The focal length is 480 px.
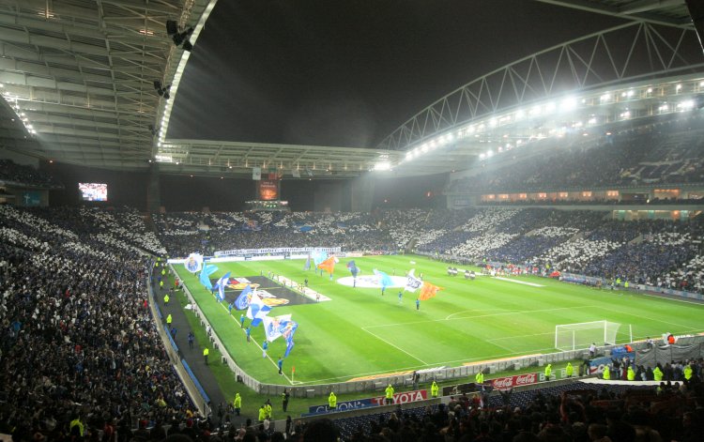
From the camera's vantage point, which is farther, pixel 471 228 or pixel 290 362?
pixel 471 228

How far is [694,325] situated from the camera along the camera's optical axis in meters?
31.7

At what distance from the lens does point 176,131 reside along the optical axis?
232ft

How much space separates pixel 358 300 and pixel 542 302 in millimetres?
15008

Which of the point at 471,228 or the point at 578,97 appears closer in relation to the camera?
the point at 578,97

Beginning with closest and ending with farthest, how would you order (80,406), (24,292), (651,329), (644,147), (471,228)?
(80,406)
(24,292)
(651,329)
(644,147)
(471,228)

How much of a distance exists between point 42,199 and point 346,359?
53610 mm

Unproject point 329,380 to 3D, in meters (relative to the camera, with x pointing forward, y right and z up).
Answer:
(22.91, -1.05, -7.57)

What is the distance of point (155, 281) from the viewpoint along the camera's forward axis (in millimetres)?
46188

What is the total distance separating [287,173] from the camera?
262 feet

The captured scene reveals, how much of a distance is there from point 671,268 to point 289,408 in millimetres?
39449

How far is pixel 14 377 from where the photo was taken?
14.6 meters

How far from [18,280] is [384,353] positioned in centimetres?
1909

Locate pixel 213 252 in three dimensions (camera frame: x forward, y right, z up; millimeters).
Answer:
(69125, -19823, -4569)

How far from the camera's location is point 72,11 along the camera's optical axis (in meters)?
21.1

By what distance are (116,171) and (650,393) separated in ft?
253

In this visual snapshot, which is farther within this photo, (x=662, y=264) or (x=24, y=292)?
(x=662, y=264)

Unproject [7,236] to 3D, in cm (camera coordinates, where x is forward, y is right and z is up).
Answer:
(3450, -2458, -114)

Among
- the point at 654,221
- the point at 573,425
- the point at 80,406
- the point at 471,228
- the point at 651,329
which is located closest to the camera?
the point at 573,425

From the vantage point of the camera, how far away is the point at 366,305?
125 ft

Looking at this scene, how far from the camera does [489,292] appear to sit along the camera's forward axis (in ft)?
143

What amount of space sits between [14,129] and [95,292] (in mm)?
26878

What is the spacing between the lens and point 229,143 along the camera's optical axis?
56688 millimetres
